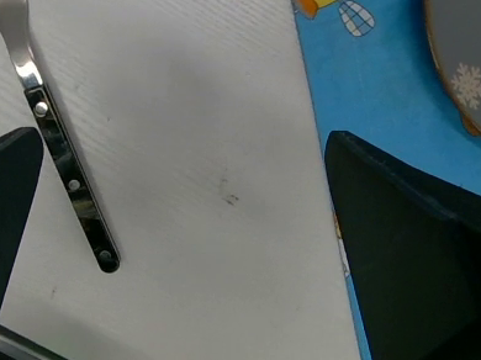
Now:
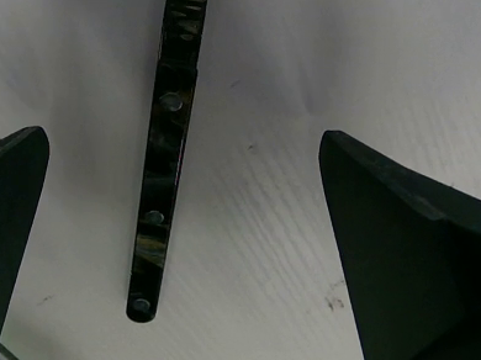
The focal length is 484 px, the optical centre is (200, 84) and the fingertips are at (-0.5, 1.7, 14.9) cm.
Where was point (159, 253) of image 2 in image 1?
[92, 208]
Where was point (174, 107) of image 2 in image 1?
[44, 111]
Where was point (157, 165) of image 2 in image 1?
[55, 150]
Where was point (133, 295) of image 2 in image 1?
[96, 250]
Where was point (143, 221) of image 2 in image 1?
[70, 191]
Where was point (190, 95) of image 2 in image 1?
[49, 100]
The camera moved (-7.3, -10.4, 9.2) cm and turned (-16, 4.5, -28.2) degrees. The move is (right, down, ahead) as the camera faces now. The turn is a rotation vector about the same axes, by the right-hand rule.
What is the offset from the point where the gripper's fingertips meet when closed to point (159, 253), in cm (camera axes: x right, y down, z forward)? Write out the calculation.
In image 1: (92, 208)
Lens distortion: small
Corrected for the turn = (92, 208) rotated by (16, -4.5, 28.2) degrees = (41, 2)
Shift in y = 2 - 253 = -251 px
Pixels from centre = 2 - 84 = -82 px
Depth = (focal length * move down - pixels from centre * move ahead) / shift = (484 * (-10.4) - (-82) * 9.2) / (-251) = (-5033.6 - (-754.4)) / (-251) = -4279.2 / (-251) = 17.0 cm
Right of the camera = (x - centre x) * depth / focal length = (159 - 200) * 17.0 / 484 = -1.4 cm
Down from the camera = (y - centre y) * depth / focal length = (253 - 84) * 17.0 / 484 = 5.9 cm
Offset = (right, down, depth) - fingertips = (-1.4, 5.9, 17.0) - (-0.5, 1.7, 14.9) = (-0.9, 4.2, 2.1) cm
Would closing now pinch that exact spot? no
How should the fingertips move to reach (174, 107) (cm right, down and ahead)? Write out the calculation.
In image 1: (44, 111)
Lens distortion: small
Corrected for the turn = (44, 111) rotated by (16, -4.5, 28.2) degrees = (34, -116)
Shift in y = -116 - 107 = -223 px
Pixels from centre = -116 - 84 = -200 px
Depth = (focal length * move down - pixels from centre * move ahead) / shift = (484 * (-10.4) - (-200) * 9.2) / (-223) = (-5033.6 - (-1840)) / (-223) = -3193.6 / (-223) = 14.3 cm
Right of the camera = (x - centre x) * depth / focal length = (174 - 200) * 14.3 / 484 = -0.8 cm
Down from the camera = (y - centre y) * depth / focal length = (107 - 84) * 14.3 / 484 = 0.7 cm
Offset = (right, down, depth) - fingertips = (-0.8, 0.7, 14.3) - (-0.5, 1.7, 14.9) = (-0.3, -1.0, -0.6) cm
Would closing now pinch that exact spot? maybe
